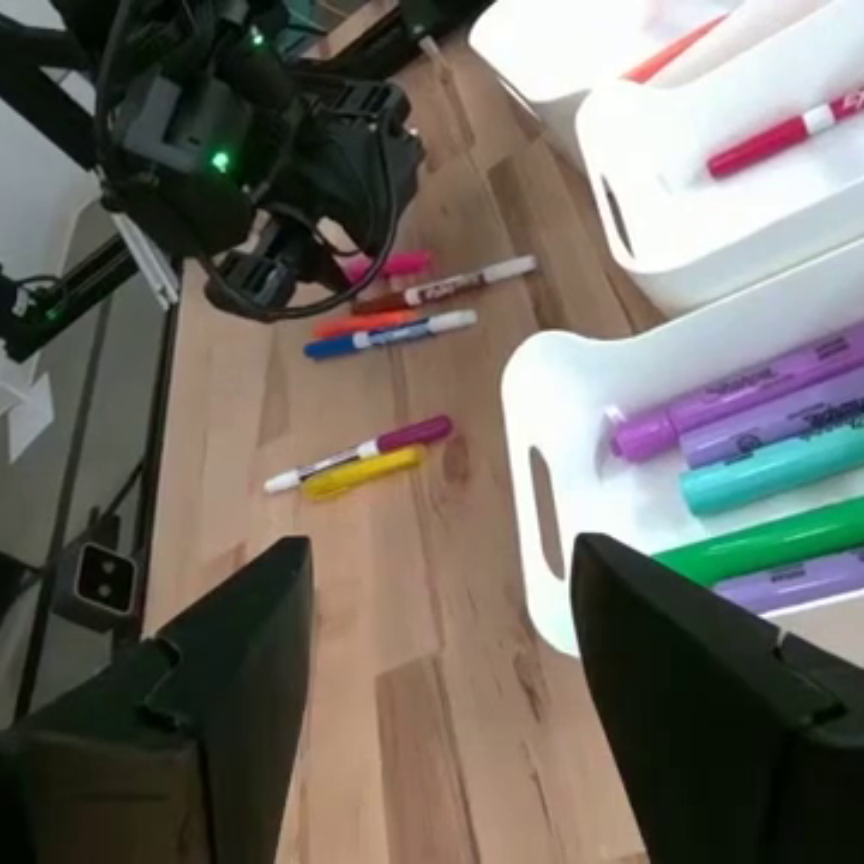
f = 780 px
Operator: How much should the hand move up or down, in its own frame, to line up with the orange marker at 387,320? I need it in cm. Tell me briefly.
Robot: Move 6 centimetres down.
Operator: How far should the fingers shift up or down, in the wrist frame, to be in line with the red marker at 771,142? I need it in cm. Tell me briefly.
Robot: Looks like 5 centimetres up.
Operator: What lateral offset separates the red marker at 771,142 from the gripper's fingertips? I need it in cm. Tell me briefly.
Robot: About 18 centimetres to the right, I think.
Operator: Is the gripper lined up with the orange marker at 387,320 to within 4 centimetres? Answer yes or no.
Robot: No
